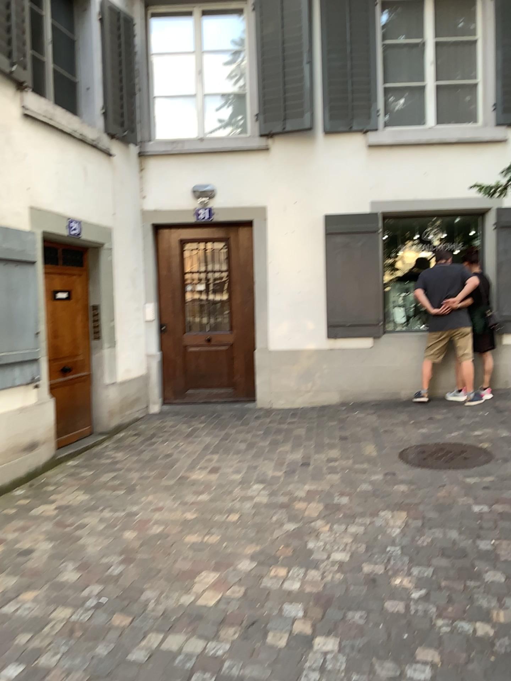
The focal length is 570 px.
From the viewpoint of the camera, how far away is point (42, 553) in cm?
321

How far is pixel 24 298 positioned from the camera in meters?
4.39

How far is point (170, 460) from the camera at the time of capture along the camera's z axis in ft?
15.9

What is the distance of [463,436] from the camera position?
190 inches

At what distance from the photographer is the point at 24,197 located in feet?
14.9

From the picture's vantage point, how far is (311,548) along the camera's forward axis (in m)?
3.11

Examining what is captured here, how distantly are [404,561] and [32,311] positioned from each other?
127 inches

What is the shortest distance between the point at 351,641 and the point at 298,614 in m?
0.28

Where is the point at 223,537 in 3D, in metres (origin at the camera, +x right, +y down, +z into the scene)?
(-0.19, 1.15, 3.30)

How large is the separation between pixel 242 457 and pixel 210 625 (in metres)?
2.30

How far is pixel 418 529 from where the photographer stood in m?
3.24

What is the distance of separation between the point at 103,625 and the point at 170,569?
0.51m

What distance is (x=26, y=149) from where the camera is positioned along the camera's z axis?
15.2 ft

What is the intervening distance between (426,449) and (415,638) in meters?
2.39

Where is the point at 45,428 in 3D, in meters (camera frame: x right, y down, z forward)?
(-1.80, 0.76, 4.84)

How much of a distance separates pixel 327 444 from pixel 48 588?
2713 mm

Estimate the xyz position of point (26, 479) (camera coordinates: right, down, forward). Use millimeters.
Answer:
(-1850, 1130, 4574)

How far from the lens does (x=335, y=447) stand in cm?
487
